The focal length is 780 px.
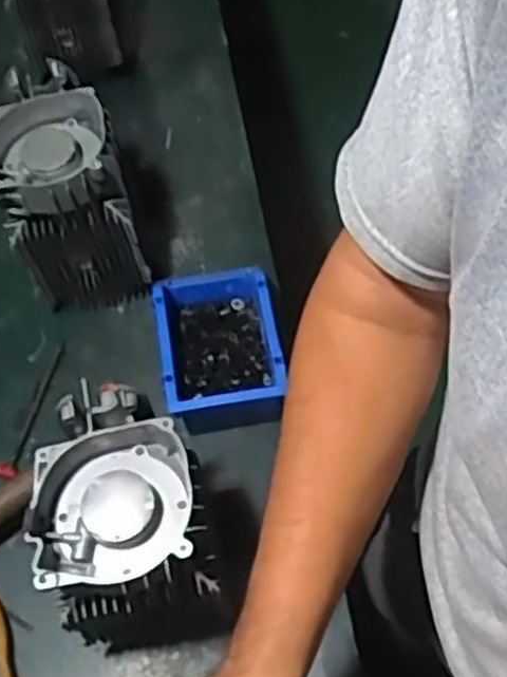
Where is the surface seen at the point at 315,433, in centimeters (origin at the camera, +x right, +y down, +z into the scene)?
(3.4, 5.2, 42.6)

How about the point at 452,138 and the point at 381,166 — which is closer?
the point at 452,138

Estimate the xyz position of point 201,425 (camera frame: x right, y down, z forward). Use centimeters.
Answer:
(-5.3, 8.8, 79.7)

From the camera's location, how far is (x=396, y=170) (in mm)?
338

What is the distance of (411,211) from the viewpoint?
0.342m

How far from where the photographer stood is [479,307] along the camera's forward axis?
10.62 inches

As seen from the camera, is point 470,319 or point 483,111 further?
point 470,319

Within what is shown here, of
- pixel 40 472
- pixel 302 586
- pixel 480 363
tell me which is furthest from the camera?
pixel 40 472

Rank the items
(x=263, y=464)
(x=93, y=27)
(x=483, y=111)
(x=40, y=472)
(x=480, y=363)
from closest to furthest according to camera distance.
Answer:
(x=483, y=111) → (x=480, y=363) → (x=40, y=472) → (x=263, y=464) → (x=93, y=27)

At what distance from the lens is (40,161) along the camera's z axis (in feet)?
2.558

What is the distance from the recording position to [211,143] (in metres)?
1.006

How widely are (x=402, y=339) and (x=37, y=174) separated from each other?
0.445m

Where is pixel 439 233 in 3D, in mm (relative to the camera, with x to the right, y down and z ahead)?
(81, -46, 338)

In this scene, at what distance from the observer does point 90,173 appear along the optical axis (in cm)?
70.6

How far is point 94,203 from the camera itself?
739 mm

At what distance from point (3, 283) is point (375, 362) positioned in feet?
1.902

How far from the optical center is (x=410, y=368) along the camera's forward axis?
433 millimetres

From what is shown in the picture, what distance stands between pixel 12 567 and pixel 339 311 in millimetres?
465

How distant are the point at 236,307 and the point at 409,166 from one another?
53.0 centimetres

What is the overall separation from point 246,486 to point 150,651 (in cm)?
17.2

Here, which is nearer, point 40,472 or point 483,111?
point 483,111

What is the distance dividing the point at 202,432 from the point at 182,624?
0.187 m

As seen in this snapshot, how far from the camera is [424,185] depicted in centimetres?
32.3
